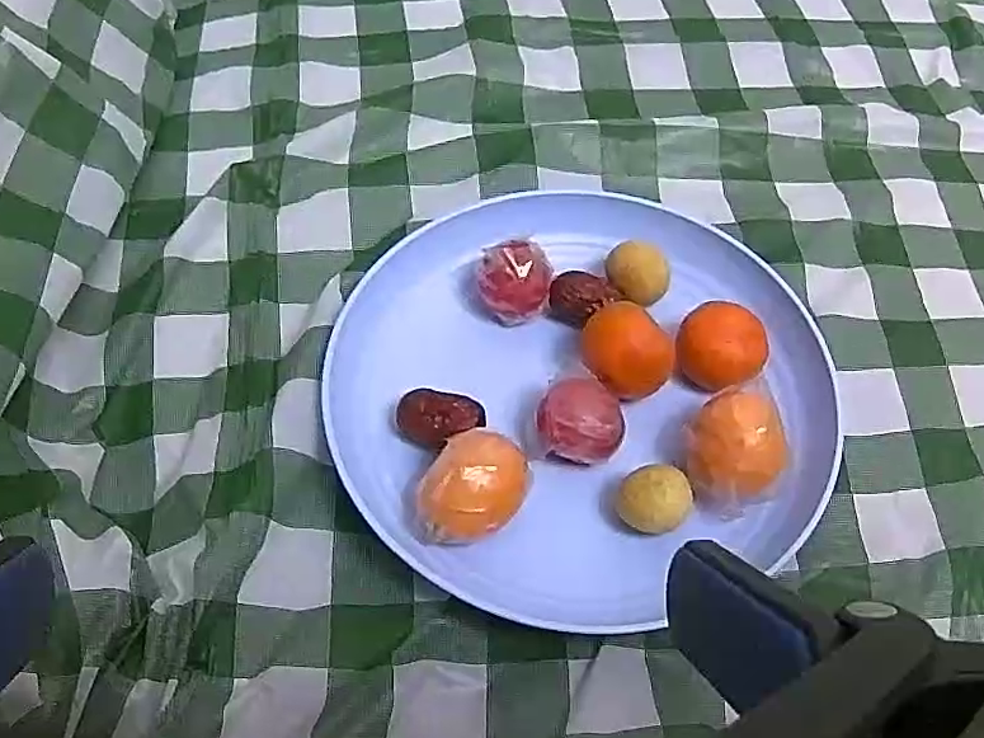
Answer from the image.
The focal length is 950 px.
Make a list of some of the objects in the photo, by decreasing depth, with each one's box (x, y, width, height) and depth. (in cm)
- dried red date: [549, 271, 72, 57]; 37.8 cm
- plastic-wrapped red fruit: [476, 239, 76, 86]; 37.8 cm
- plastic-wrapped orange fruit: [675, 300, 94, 91]; 35.1 cm
- plastic-wrapped orange fruit: [580, 301, 95, 99]; 34.8 cm
- dried red date: [395, 389, 91, 62]; 34.7 cm
- plastic-wrapped red fruit: [536, 377, 89, 89]; 33.6 cm
- light blue plate: [321, 191, 522, 443]; 32.2 cm
- plastic-wrapped orange fruit: [415, 428, 114, 116]; 31.8 cm
- plastic-wrapped orange fruit: [686, 386, 102, 120]; 31.4 cm

